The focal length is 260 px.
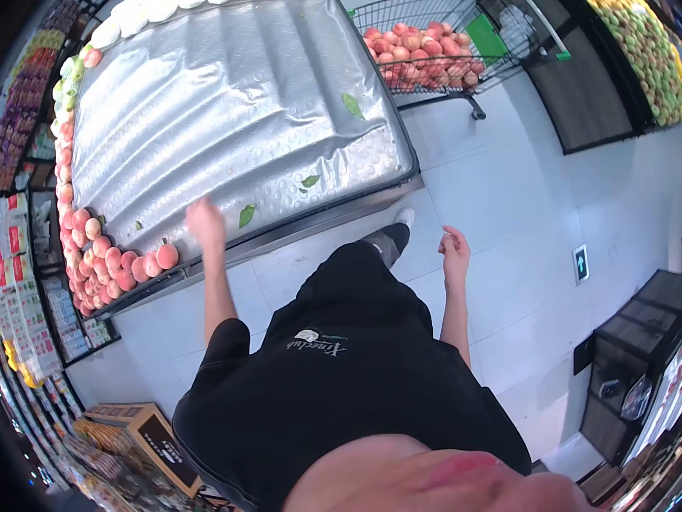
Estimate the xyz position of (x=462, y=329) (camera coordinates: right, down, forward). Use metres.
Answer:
(0.250, 0.154, 0.492)

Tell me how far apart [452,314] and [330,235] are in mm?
1229

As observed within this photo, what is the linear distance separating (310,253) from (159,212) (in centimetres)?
110.5

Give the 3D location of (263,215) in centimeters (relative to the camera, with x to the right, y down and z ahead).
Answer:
(-20.8, -10.8, 67.3)

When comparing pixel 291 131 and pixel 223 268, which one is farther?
pixel 291 131

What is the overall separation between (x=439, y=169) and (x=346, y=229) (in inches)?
29.66

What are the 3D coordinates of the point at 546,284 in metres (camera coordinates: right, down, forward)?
(1.543, 0.221, 1.527)

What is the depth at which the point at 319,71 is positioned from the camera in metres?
0.589

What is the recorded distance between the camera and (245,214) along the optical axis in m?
0.677

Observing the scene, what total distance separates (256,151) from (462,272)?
0.575 meters

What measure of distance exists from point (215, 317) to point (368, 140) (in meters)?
0.550

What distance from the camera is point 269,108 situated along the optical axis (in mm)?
550

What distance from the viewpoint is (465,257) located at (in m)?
0.535

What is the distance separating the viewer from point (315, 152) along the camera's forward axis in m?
0.627

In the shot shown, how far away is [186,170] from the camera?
1.981 feet

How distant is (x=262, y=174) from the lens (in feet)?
2.130

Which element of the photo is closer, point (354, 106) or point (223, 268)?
point (223, 268)

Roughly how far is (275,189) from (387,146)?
31.2cm

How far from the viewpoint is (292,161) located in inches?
25.02

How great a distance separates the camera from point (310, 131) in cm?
59.2
